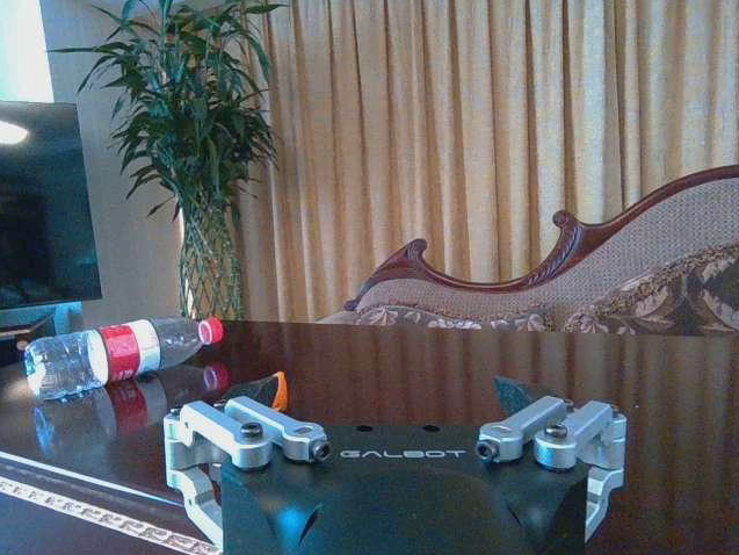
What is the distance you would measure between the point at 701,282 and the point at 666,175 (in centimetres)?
94.0

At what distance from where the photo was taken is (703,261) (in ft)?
4.168

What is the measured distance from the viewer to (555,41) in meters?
2.035

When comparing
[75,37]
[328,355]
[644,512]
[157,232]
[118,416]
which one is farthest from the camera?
[157,232]

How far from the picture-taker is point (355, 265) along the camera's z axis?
8.626 ft

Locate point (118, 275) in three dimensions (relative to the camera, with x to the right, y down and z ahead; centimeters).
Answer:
(-146.3, -1.0, 262.3)

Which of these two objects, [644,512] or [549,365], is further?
[549,365]

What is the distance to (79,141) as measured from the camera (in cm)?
216.5

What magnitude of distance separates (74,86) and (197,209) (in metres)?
1.037

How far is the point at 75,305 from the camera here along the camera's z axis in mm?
2423

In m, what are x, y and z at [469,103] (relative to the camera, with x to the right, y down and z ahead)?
(0.490, -0.853, 2.235)

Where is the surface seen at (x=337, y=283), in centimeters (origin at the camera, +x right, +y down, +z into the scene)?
(-19.2, 3.8, 269.0)

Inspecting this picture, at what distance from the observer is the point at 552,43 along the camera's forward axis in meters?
2.039

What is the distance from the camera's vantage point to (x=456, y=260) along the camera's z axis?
2.361 m

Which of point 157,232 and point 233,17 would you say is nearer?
point 233,17

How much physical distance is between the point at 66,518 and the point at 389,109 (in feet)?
7.768

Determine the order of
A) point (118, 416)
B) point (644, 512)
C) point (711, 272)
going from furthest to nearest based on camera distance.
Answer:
point (711, 272) → point (118, 416) → point (644, 512)

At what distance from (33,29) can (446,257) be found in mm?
2394

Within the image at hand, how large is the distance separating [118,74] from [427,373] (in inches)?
113.65

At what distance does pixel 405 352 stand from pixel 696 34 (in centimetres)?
217.2

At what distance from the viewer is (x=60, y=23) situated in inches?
91.57

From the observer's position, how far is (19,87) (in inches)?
93.39
